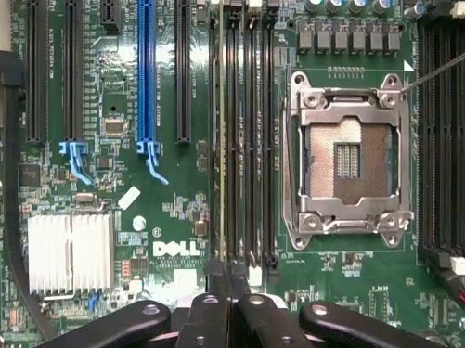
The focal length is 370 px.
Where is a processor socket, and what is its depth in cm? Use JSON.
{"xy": [346, 135], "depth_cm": 21.1}
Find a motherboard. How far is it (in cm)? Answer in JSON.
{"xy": [174, 98], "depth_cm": 20.9}
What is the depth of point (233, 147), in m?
0.21
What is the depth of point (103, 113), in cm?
20.7
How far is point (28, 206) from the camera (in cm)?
20.5
